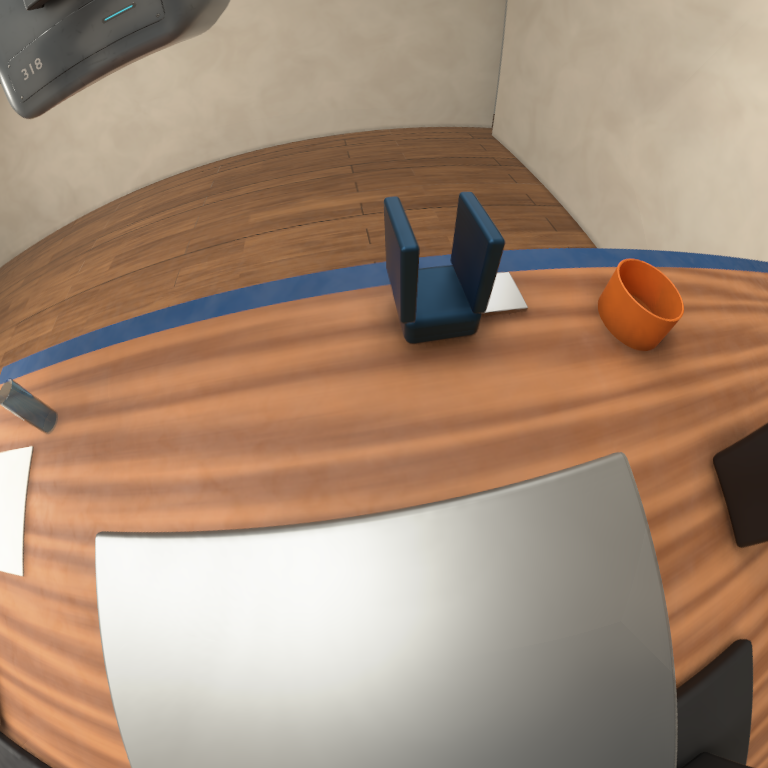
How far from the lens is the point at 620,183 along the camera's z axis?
1.208 m

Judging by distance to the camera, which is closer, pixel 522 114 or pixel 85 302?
pixel 85 302

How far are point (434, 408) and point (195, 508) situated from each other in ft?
0.800

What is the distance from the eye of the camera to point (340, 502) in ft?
0.926

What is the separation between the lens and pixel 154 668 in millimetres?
77

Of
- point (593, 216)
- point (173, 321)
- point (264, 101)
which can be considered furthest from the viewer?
point (264, 101)

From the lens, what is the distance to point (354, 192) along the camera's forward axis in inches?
70.71

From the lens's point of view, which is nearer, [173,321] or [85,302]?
[173,321]

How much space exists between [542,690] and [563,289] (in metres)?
0.425

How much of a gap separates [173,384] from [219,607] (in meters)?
0.321

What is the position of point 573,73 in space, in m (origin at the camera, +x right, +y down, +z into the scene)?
(1.010, -1.654, 1.147)

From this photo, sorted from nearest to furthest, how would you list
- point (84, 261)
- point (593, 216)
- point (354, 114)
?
point (593, 216) < point (84, 261) < point (354, 114)

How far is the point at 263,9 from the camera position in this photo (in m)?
1.268

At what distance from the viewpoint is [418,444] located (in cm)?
30.5

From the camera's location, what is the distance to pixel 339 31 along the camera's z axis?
5.052ft

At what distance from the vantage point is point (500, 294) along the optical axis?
380 mm

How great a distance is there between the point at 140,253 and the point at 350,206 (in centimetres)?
131.9

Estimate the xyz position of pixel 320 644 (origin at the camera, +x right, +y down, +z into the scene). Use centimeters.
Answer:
(-2.0, 8.0, 8.6)

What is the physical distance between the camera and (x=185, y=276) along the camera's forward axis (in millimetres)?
1524

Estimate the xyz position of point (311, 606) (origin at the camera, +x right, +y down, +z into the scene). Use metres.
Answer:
(-0.023, 0.069, 0.093)

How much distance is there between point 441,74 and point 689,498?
3.006 m

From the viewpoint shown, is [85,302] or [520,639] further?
[85,302]

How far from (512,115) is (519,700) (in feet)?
9.392
